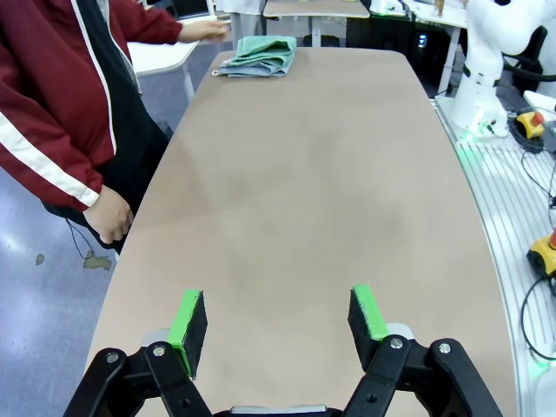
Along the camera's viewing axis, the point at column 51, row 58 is 34.8 centimetres out.
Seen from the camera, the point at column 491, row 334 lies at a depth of 34.4 centimetres.
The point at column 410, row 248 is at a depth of 44.4 centimetres.
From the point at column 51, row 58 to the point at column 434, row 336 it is 67.6 centimetres.
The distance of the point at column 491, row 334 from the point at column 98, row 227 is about 62.4 centimetres.
